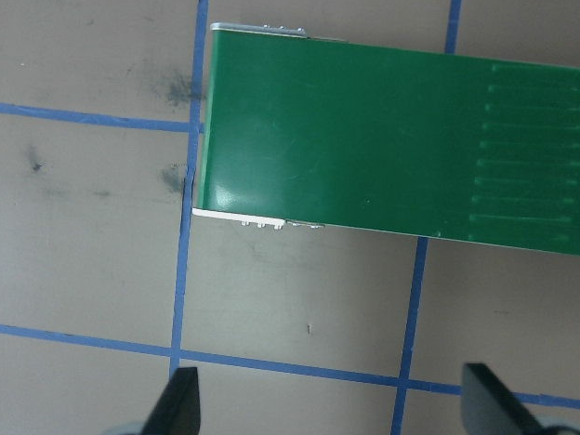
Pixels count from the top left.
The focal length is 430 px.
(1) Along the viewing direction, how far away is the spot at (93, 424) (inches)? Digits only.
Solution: 18.7
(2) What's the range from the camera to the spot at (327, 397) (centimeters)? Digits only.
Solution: 45.0
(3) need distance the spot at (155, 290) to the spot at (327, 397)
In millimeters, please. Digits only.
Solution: 213
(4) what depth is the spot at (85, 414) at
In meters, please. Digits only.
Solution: 0.475
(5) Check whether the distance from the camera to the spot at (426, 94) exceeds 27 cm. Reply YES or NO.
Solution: YES
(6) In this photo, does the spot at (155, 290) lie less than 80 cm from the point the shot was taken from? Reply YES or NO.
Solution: YES
